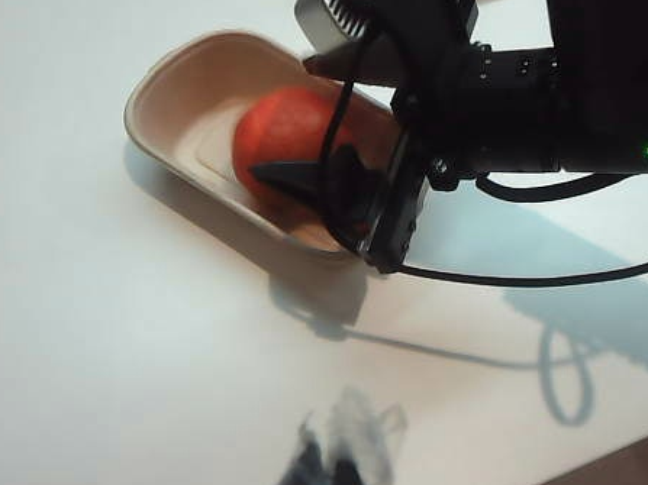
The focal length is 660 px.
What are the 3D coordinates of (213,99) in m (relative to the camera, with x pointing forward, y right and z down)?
(0.459, -0.076, -0.099)

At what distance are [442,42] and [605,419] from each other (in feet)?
0.75

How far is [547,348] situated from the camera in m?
0.38

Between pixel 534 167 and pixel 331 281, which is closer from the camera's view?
pixel 534 167

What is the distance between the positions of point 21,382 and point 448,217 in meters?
0.27

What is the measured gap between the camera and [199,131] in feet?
1.50

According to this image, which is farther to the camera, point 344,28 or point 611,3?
point 344,28

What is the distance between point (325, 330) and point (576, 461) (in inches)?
6.15

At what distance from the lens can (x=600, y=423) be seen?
36.3cm

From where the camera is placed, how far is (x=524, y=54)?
28.6 cm

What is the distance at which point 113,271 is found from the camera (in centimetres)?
41.4

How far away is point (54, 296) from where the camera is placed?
1.340ft

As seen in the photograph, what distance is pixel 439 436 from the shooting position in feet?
1.19

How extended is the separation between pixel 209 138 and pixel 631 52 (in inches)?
11.78

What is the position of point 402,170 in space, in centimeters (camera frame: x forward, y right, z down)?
(29.9, 3.6, -3.3)

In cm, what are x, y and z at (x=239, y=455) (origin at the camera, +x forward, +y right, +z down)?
(36.3, -4.4, 11.3)

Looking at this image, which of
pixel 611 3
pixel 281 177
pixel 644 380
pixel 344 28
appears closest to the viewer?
pixel 611 3

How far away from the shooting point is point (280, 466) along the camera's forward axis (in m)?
0.36

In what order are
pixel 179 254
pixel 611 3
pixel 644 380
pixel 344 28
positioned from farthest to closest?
1. pixel 179 254
2. pixel 644 380
3. pixel 344 28
4. pixel 611 3

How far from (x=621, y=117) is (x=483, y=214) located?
181mm

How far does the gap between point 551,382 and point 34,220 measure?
0.33 m

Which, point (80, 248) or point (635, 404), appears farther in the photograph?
point (80, 248)

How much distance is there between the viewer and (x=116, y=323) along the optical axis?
39.9 cm
